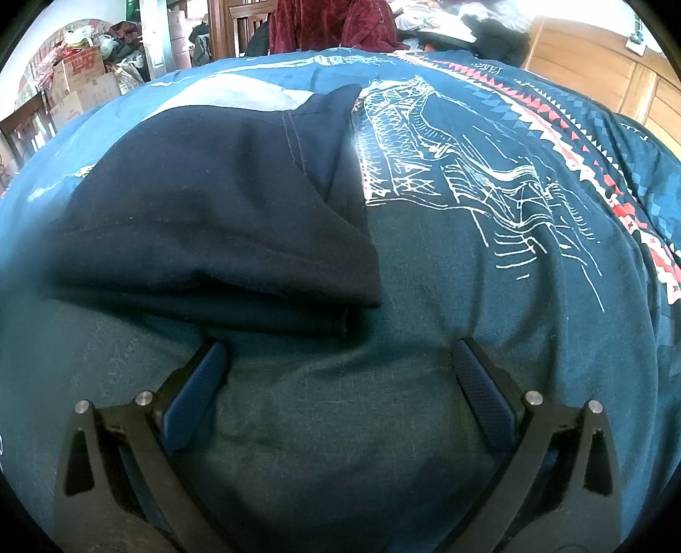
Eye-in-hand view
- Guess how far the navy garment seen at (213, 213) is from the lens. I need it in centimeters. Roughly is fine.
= 10
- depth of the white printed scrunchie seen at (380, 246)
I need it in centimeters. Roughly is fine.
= White printed scrunchie not visible.
